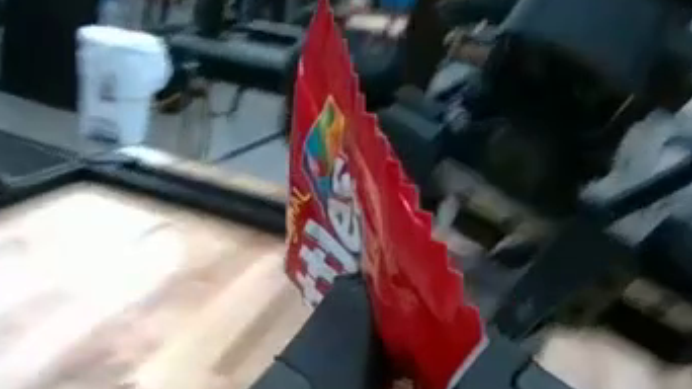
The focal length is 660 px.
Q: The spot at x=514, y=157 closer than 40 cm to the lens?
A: Yep.
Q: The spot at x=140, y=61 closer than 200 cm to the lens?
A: Nope.
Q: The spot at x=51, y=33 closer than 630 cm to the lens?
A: Yep.
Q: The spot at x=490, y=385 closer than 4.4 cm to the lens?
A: Nope.
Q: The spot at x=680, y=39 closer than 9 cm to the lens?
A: Nope.
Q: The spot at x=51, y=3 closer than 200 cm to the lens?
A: Nope.
